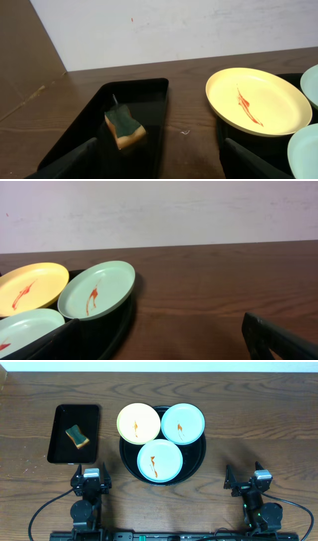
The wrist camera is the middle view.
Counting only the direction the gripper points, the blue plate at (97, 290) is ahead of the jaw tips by 255 mm.
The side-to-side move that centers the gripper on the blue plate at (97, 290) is 145 mm left.
